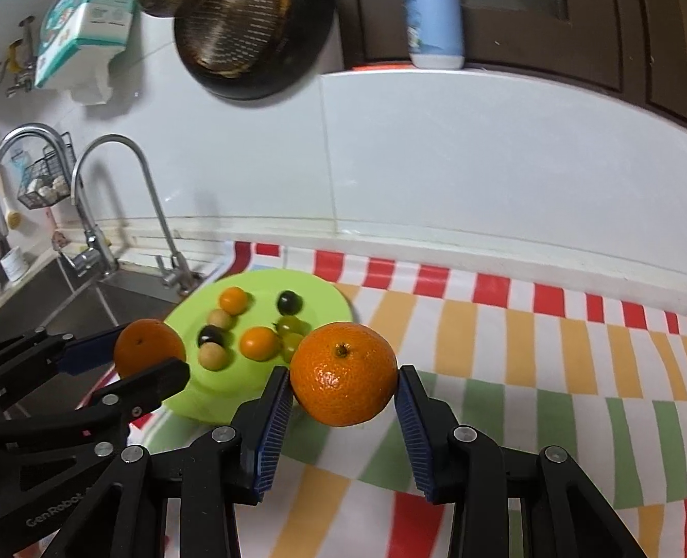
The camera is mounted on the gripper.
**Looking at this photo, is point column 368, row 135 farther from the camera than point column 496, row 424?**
Yes

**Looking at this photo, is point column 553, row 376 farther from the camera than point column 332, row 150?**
No

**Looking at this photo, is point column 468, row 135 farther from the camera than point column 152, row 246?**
No

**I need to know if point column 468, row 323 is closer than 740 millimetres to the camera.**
Yes

